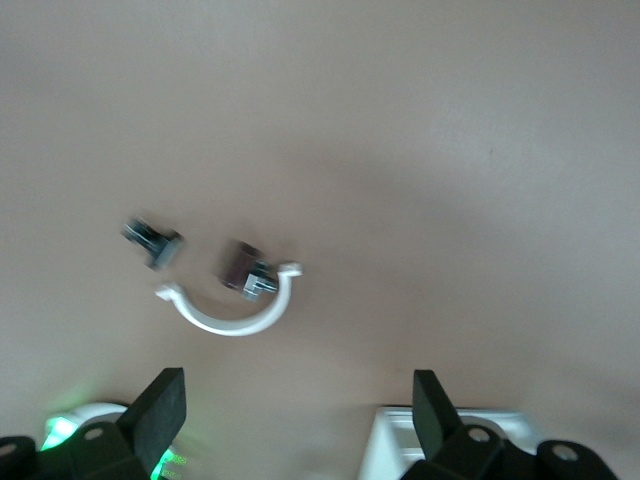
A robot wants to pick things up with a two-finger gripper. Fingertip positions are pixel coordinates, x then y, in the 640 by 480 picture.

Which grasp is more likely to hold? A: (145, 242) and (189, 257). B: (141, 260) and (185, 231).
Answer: B

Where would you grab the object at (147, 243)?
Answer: [[132, 252], [181, 221]]

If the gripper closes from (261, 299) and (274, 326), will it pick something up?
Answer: Yes

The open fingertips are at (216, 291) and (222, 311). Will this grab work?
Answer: No

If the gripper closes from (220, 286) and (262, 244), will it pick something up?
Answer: Yes

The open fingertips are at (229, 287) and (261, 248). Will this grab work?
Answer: Yes

